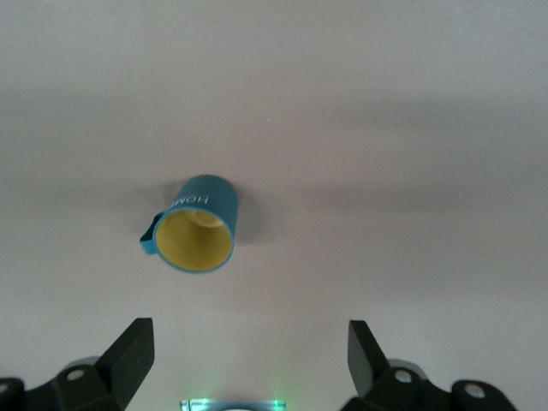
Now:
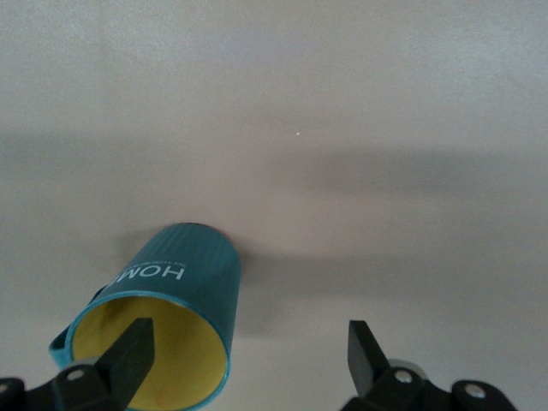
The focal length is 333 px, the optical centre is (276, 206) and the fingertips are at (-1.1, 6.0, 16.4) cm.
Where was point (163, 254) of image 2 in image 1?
[195, 191]
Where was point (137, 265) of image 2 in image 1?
[182, 196]
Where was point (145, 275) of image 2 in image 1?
[189, 201]
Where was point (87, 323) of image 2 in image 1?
[165, 224]
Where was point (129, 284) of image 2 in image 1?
[183, 205]
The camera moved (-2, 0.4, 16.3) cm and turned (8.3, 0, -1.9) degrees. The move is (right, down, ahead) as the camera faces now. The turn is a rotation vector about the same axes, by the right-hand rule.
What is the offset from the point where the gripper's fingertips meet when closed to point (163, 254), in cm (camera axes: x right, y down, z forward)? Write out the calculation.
In image 1: (195, 191)
Lens distortion: small, but the shift is too small to rely on once the turn is undone
Depth by eye ~ 19.9 cm
Right of the camera = (x - centre x) * depth / focal length = (163 - 276) * 19.9 / 333 = -6.8 cm
Down from the camera = (y - centre y) * depth / focal length = (254 - 206) * 19.9 / 333 = 2.9 cm
Offset = (right, down, depth) - fingertips = (-6.8, 2.9, 19.9) - (-1.1, 6.0, 16.4) = (-5.7, -3.1, 3.5) cm
Between the fingers? no
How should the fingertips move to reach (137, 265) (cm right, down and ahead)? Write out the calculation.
In image 1: (182, 196)
Lens distortion: small
Without the rotation = (182, 196) rotated by (-8.3, 0, 1.9) degrees = (181, 241)
Parallax in x = 181 - 137 = 44 px
Pixels from centre = 181 - 276 = -95 px
Depth = (focal length * move right - pixels from centre * move ahead) / parallax = (333 * (-2) - (-95) * 16.3) / 44 = (-666 - (-1548.5)) / 44 = 882.5 / 44 = 20.1 cm
Right of the camera = (x - centre x) * depth / focal length = (137 - 276) * 20.1 / 333 = -8.4 cm
Down from the camera = (y - centre y) * depth / focal length = (265 - 206) * 20.1 / 333 = 3.6 cm
Offset = (right, down, depth) - fingertips = (-8.4, 3.6, 20.1) - (-1.1, 6.0, 16.4) = (-7.3, -2.4, 3.7) cm
Between the fingers? no
